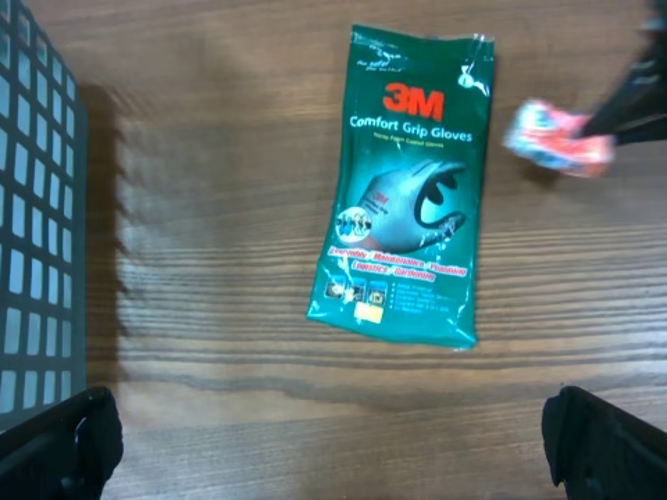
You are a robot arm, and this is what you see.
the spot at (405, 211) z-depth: 38.7 centimetres
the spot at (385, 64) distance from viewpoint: 42.7 centimetres
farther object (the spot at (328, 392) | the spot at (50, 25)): the spot at (50, 25)
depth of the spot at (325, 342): 37.8 centimetres
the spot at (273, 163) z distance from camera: 42.0 centimetres
